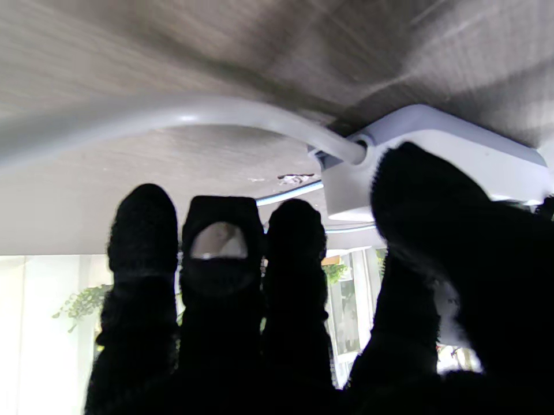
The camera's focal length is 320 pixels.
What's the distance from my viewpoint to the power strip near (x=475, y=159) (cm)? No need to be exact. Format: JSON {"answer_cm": 12}
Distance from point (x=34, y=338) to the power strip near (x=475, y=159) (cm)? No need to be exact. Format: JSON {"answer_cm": 54}
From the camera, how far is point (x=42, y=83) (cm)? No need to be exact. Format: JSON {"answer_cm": 7}
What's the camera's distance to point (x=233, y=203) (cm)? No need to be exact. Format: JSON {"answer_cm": 11}
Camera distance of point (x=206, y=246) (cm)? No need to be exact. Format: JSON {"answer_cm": 10}
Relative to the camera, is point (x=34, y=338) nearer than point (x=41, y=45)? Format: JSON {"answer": false}
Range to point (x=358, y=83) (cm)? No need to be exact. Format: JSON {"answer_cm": 8}
